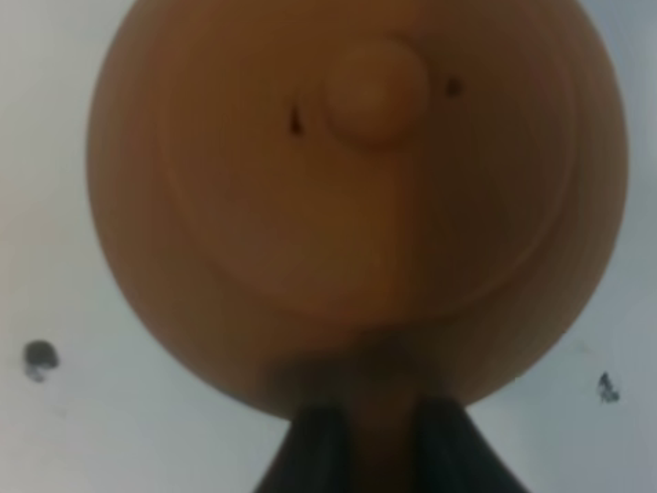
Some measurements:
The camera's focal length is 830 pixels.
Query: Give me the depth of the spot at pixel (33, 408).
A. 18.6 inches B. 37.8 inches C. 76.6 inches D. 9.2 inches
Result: D. 9.2 inches
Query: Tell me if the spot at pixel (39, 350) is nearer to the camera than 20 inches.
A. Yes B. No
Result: A. Yes
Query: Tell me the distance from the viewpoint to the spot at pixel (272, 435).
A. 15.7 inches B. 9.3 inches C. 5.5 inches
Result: B. 9.3 inches
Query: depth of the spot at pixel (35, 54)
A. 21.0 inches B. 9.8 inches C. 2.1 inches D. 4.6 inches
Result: B. 9.8 inches
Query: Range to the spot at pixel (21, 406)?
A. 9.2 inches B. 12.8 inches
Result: A. 9.2 inches
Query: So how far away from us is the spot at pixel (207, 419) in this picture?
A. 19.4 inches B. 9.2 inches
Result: B. 9.2 inches
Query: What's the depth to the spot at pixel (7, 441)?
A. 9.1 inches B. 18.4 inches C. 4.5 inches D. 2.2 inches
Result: A. 9.1 inches
